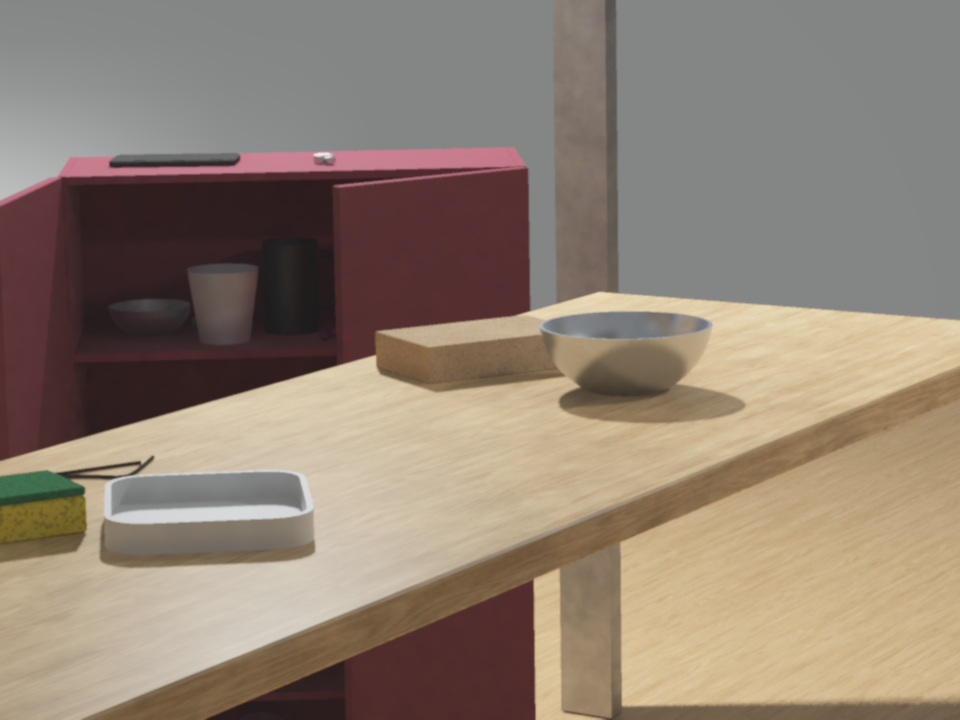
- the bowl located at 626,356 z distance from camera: 8 feet
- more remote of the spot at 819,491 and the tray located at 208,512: The spot at 819,491
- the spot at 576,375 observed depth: 9 feet
